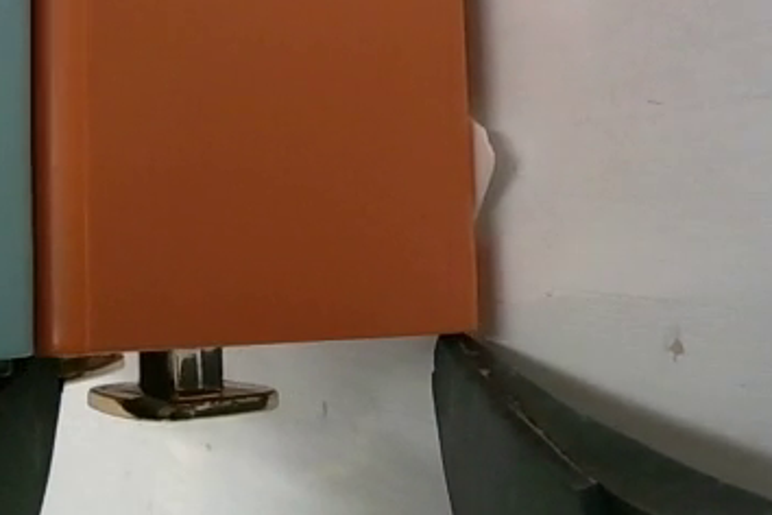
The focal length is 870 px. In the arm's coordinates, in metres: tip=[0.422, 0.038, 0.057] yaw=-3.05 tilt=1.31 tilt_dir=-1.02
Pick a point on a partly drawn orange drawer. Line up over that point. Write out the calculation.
Partly drawn orange drawer: pixel (256, 136)
Spot straight below the gripper: (394, 355)
Gap right in the image ≈ 0.031 m (measured in the arm's xy plane; from this camera angle, the point appears left of the landing spot)
Gap up in the image ≈ 0.028 m
Image right, in the arm's axes = (cos(yaw), sin(yaw)) = (cos(-3.05), sin(-3.05)) = (-0.996, -0.091)
Image up, in the arm's axes = (-sin(yaw), cos(yaw)) = (0.091, -0.996)
Move = gap right × image right + gap up × image up = 0.031 × (-0.996, -0.091) + 0.028 × (0.091, -0.996) = (-0.028, -0.031) m
New position = tip + move = (0.422, 0.038) + (-0.028, -0.031) = (0.394, 0.007) m
Length of the move = √((-0.028)² + (-0.031)²) = 0.042 m
Lined up to begin with (within 0.02 m)? 0.042 ≥ 0.02, so no
